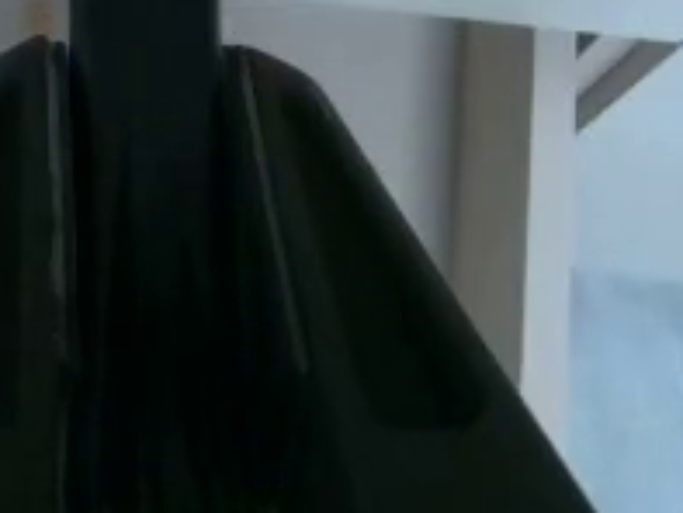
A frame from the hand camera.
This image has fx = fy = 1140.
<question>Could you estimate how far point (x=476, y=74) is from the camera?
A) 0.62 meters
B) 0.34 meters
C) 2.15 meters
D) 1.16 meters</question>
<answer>A</answer>
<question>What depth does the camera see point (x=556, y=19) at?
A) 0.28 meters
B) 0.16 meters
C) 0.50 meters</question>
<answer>C</answer>
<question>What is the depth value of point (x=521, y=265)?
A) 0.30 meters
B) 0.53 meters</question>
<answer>B</answer>
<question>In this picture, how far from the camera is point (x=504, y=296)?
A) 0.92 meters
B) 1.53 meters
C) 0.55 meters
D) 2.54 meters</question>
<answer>C</answer>
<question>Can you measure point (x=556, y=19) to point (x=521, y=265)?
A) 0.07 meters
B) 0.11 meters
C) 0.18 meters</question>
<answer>B</answer>
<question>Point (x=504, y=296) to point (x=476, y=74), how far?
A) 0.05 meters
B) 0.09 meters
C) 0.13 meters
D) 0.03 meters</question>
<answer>C</answer>
